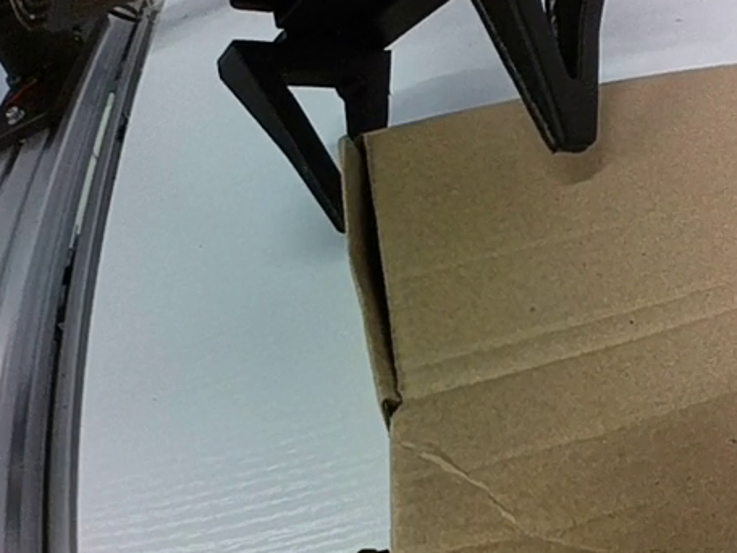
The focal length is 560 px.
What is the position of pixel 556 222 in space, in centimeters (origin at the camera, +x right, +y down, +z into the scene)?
(4.2, -1.2, 12.0)

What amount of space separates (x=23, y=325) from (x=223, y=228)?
9.9 cm

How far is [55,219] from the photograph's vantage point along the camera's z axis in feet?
0.84

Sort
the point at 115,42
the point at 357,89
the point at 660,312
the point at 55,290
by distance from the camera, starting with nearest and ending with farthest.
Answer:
the point at 660,312, the point at 357,89, the point at 55,290, the point at 115,42

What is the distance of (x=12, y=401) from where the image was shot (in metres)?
0.18

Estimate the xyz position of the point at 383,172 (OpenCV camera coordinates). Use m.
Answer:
(0.004, -0.029, 0.151)

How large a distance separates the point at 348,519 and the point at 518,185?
0.10 meters

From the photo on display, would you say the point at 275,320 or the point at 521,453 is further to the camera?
the point at 275,320

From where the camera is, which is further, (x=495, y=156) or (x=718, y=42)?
(x=718, y=42)

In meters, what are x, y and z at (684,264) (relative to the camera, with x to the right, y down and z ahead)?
(0.065, -0.003, 0.102)

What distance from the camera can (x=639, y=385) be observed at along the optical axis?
0.09 meters

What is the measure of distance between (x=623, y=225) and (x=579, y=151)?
0.069ft

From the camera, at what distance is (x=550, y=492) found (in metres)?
0.08

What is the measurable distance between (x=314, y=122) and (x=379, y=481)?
178 mm

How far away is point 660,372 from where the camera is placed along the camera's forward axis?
3.41 inches

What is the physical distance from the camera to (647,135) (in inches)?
5.23

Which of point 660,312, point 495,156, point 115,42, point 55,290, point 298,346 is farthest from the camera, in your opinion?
point 115,42

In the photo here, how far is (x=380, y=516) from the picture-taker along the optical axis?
13.9 centimetres

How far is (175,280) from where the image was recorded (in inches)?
8.39

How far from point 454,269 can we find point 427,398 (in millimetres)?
33

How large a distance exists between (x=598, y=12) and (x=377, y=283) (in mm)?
91

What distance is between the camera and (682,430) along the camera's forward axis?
0.253 ft

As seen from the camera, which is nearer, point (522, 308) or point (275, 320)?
point (522, 308)
